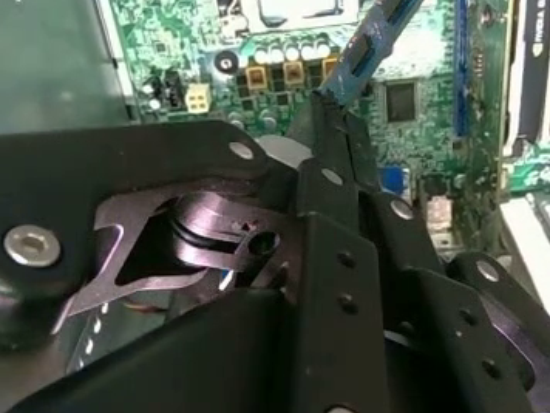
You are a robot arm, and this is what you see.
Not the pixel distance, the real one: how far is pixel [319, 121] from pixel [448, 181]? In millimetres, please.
Roughly 191 millimetres.
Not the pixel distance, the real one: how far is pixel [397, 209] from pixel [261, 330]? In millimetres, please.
Roughly 55 millimetres.
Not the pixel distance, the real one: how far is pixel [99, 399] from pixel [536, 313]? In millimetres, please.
Roughly 83 millimetres.
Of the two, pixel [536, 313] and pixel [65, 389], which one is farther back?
Pixel [536, 313].
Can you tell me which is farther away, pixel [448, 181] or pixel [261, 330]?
Pixel [448, 181].
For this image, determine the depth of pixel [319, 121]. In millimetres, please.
Roughly 151 millimetres.
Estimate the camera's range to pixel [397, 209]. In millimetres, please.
Roughly 128 millimetres.
